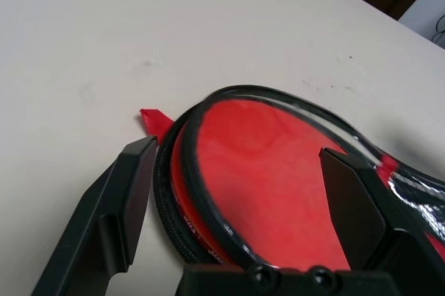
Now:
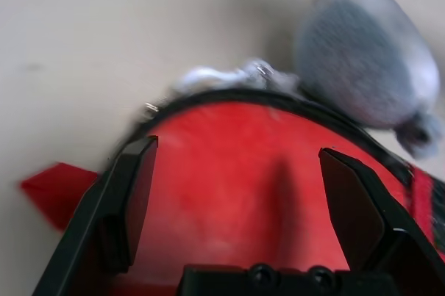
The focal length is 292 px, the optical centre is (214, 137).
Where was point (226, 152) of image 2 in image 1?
[280, 123]
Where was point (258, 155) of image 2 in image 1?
[300, 130]
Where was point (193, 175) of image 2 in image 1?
[257, 131]
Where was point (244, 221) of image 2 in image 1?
[285, 164]
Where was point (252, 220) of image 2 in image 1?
[290, 166]
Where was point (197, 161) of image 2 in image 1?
[260, 124]
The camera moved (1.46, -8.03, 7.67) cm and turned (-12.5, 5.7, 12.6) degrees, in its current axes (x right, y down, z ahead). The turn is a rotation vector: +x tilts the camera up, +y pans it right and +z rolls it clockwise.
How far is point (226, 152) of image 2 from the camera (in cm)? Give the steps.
Same point in image 1: (280, 123)
Lens distortion: small
Without the rotation = (280, 123) rotated by (12.5, -5.7, -12.6) degrees = (240, 47)
Shift in y = 47 − 152 = -105 px
Pixels from centre = 47 − 137 = -90 px
Depth = (focal length × move down − pixels from centre × move ahead) ÷ shift = (292 × (-8.03) − (-90) × 7.67) ÷ (-105) = (-2344.76 − (-690.3)) ÷ (-105) = -1654.46 ÷ (-105) = 15.8 cm
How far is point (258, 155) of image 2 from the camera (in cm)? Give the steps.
Same point in image 1: (300, 130)
Lens distortion: small
Without the rotation = (300, 130) rotated by (12.5, -5.7, -12.6) degrees = (261, 50)
Shift in y = 50 − 155 = -105 px
Pixels from centre = 50 − 137 = -87 px
Depth = (focal length × move down − pixels from centre × move ahead) ÷ shift = (292 × (-8.03) − (-87) × 7.67) ÷ (-105) = (-2344.76 − (-667.29)) ÷ (-105) = -1677.47 ÷ (-105) = 16.0 cm
